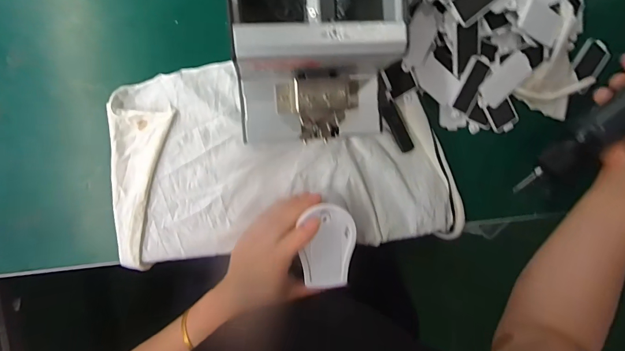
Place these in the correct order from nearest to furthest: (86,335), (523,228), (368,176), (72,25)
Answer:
(368,176)
(72,25)
(523,228)
(86,335)

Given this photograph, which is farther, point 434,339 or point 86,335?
point 86,335

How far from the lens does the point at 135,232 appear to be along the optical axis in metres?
0.370

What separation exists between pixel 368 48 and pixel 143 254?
30.9cm

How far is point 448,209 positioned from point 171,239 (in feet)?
1.042

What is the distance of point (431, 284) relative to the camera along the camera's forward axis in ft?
2.786

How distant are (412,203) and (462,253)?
48.9cm

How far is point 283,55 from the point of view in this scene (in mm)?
250

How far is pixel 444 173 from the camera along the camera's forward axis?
0.408m

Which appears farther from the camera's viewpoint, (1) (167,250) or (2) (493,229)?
(2) (493,229)

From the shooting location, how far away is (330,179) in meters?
0.399

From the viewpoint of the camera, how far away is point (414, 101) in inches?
15.57

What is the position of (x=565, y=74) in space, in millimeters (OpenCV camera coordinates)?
(292, -116, 406)

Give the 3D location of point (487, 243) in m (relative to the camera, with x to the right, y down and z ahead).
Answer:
(0.392, 0.152, 0.788)

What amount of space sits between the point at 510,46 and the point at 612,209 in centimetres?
20.8

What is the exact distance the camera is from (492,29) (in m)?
0.376

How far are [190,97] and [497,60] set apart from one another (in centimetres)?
33.9

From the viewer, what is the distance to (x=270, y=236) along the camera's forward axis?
13.64 inches

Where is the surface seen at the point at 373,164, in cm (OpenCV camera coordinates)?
(7.1, -1.2, 40.9)

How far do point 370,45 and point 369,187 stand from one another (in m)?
0.193

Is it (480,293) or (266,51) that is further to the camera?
(480,293)

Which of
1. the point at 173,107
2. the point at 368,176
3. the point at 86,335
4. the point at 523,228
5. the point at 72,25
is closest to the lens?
the point at 173,107

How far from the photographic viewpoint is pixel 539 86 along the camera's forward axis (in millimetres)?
408
